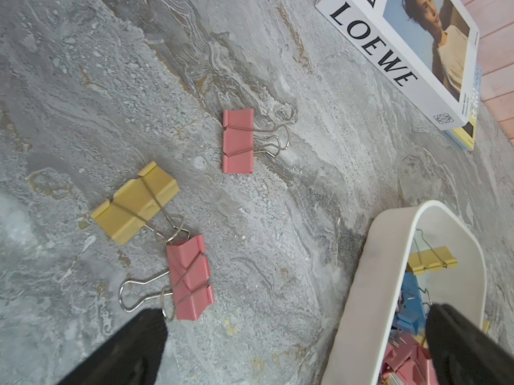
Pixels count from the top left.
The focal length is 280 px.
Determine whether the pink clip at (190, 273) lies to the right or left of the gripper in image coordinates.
left
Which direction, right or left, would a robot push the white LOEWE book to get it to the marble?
left
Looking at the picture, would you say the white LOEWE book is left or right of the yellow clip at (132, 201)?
right
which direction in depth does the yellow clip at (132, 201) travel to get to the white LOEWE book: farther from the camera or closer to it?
farther
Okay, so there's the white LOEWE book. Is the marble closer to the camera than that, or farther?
closer
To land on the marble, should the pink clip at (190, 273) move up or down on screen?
up
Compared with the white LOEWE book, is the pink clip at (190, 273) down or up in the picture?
down
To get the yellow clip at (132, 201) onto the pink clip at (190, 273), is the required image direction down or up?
down
